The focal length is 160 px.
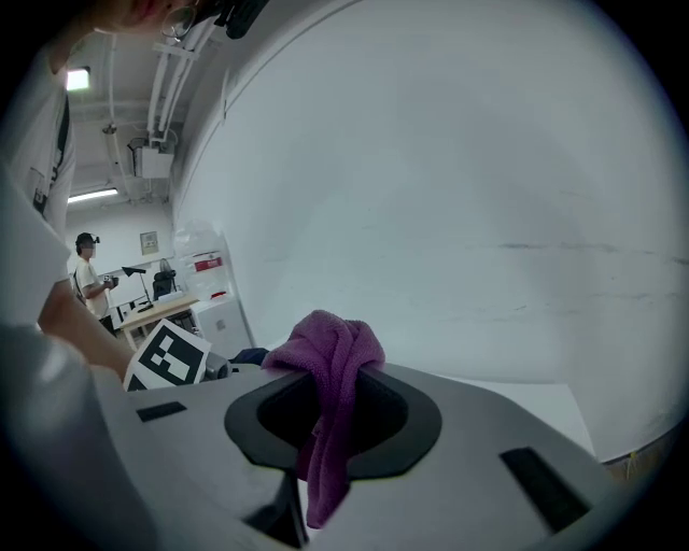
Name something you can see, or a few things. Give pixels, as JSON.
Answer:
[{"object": "purple cloth", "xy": [329, 377]}]

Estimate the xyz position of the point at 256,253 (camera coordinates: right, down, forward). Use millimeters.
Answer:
(-414, -97, 711)

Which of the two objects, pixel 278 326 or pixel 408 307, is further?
pixel 278 326

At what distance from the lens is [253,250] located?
2.372ft

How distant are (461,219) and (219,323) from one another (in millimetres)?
1203

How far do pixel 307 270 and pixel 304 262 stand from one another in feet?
0.10

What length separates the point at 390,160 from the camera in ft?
1.09

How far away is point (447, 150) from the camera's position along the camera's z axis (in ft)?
0.86

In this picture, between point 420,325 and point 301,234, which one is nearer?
point 420,325

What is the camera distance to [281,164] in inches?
20.11

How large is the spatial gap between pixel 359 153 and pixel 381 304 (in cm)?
40.4

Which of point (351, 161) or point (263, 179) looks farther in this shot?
point (263, 179)

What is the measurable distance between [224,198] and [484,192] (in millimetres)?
1208

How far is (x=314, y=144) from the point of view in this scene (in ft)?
1.39

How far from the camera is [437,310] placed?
34.9cm

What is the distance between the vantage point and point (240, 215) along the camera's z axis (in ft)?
2.42

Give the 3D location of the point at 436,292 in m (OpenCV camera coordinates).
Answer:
(0.211, 0.042, 0.344)

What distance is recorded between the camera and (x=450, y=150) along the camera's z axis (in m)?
0.26
